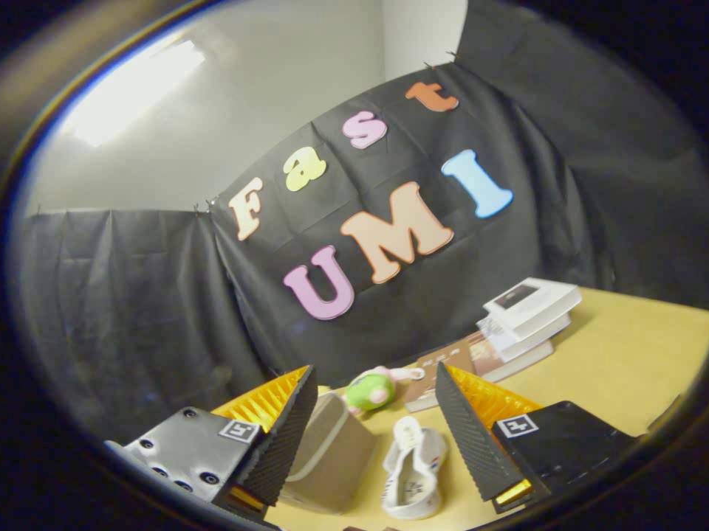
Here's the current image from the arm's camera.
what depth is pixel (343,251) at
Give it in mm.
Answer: 1033 millimeters
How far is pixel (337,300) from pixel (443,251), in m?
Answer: 0.513 meters
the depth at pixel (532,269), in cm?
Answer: 71.1 centimeters
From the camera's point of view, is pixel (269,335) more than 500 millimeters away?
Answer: yes
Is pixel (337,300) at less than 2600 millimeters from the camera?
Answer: yes
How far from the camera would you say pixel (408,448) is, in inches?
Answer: 10.4 inches
